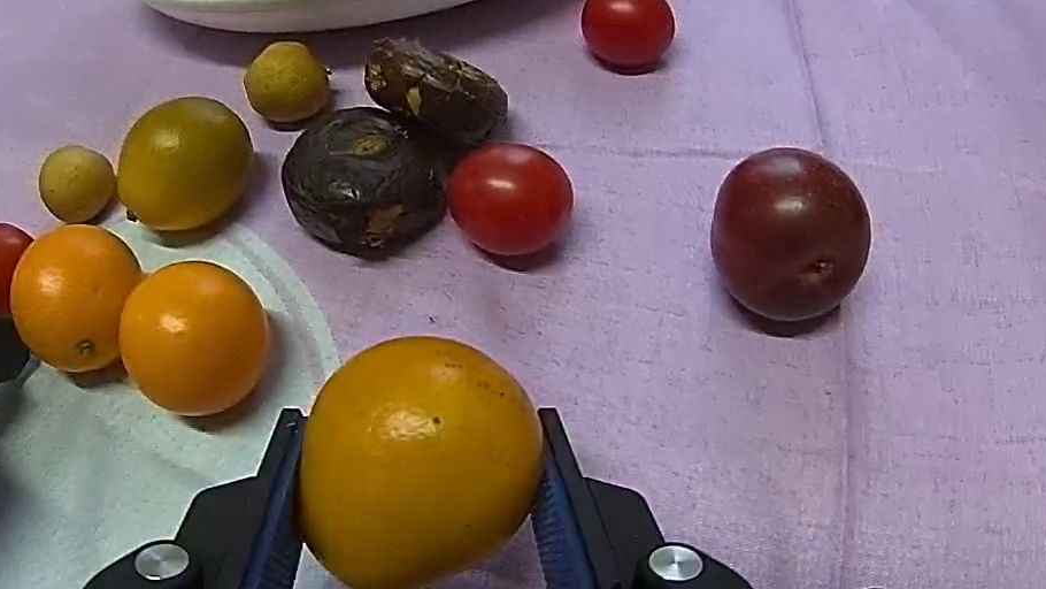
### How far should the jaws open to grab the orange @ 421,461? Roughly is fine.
36 millimetres or so.

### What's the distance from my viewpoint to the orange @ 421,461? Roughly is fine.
Looks like 93 millimetres.

